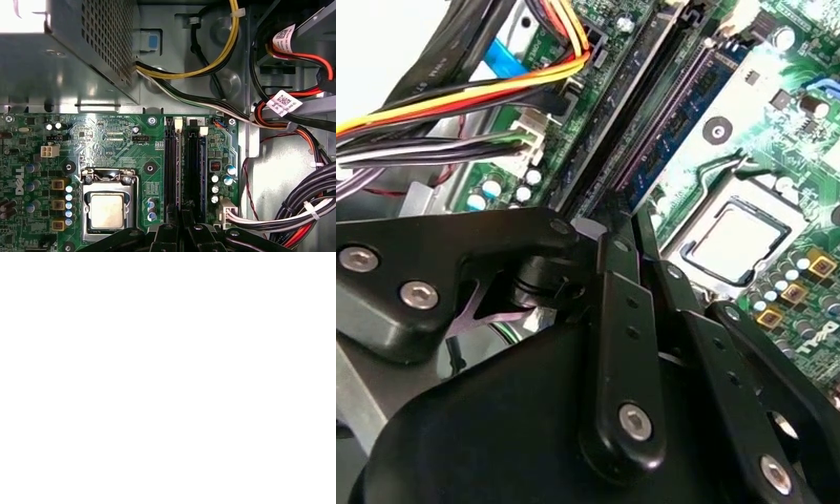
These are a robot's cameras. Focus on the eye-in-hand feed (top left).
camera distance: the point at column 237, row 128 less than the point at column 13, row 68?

No

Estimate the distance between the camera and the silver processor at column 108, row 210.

185 mm

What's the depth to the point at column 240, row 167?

197 mm

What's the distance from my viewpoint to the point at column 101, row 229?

185 mm

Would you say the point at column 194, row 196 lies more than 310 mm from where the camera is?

No

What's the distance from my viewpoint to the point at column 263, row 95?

130 mm

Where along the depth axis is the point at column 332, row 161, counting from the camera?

136 mm

